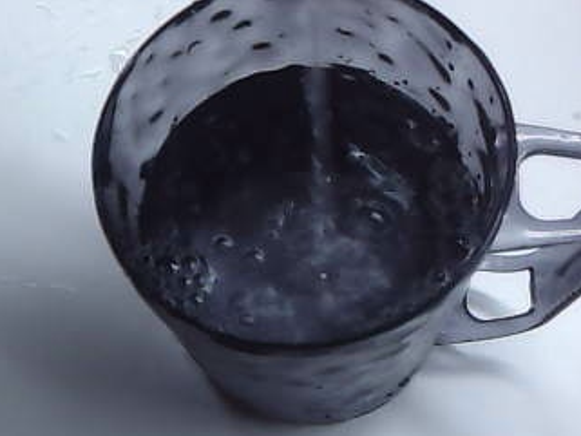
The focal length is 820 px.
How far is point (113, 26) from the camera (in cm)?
28.2
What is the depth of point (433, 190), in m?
0.20
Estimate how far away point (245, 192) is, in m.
0.23
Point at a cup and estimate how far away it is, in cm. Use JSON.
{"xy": [353, 28], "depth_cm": 17.2}
